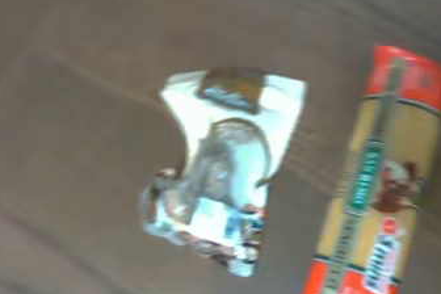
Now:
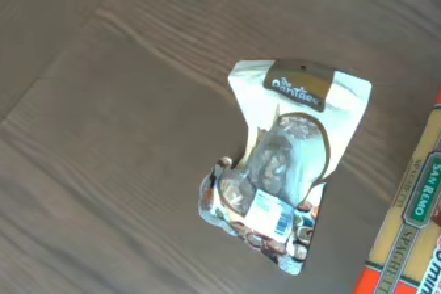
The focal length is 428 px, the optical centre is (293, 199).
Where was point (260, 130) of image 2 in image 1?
[198, 139]
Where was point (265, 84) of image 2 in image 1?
[198, 94]
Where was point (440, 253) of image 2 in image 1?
[383, 238]
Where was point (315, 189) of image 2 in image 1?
[259, 191]
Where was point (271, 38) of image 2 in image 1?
[202, 49]
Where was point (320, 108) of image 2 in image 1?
[255, 111]
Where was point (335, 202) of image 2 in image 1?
[279, 201]
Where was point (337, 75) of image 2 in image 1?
[269, 78]
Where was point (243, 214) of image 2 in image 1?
[187, 223]
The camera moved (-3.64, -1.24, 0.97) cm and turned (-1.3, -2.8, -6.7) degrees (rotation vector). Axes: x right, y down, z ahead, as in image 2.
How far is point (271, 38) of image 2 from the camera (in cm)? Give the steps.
In image 1: (202, 49)
Lens distortion: small
Corrected for the turn = (202, 49) rotated by (1.3, 2.8, 6.7) degrees = (242, 31)
Shift in x = 242 − 271 = -29 px
Pixels from centre = 242 − 293 = -51 px
Depth = (focal length × move right − pixels from centre × move ahead) ÷ shift = (428 × (-3.64) − (-51) × 0.97) ÷ (-29) = (-1557.92 − (-49.47)) ÷ (-29) = -1508.45 ÷ (-29) = 52.0 cm
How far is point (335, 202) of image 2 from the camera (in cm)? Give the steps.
In image 1: (279, 201)
Lens distortion: small
Corrected for the turn = (279, 201) rotated by (1.3, 2.8, 6.7) degrees = (300, 191)
Shift in x = 300 − 335 = -35 px
Pixels from centre = 300 − 293 = 7 px
Depth = (focal length × move right − pixels from centre × move ahead) ÷ shift = (428 × (-3.64) − 7 × 0.97) ÷ (-35) = (-1557.92 − 6.79) ÷ (-35) = -1564.71 ÷ (-35) = 44.7 cm
